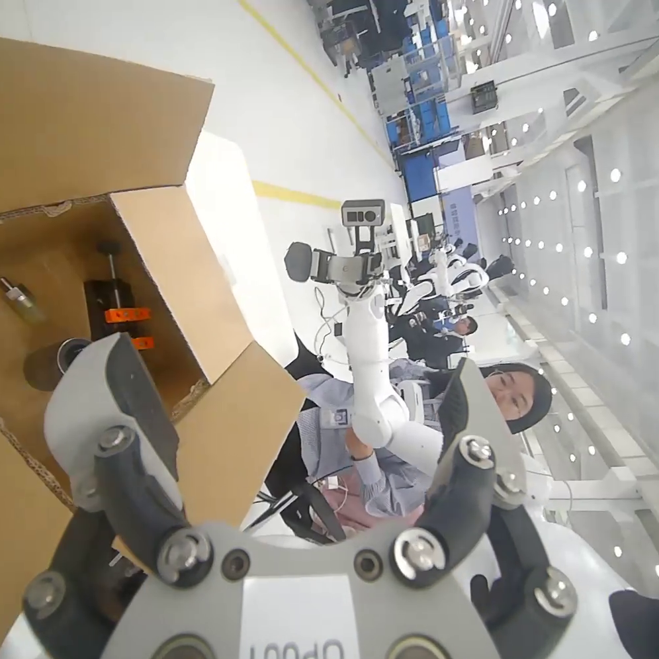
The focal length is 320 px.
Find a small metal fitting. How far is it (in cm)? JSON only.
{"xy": [20, 302], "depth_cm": 34.9}
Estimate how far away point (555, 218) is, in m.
6.632
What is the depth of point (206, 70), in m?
1.751
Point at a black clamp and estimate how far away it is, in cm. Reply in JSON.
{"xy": [119, 307], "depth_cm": 43.8}
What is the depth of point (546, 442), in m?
5.945
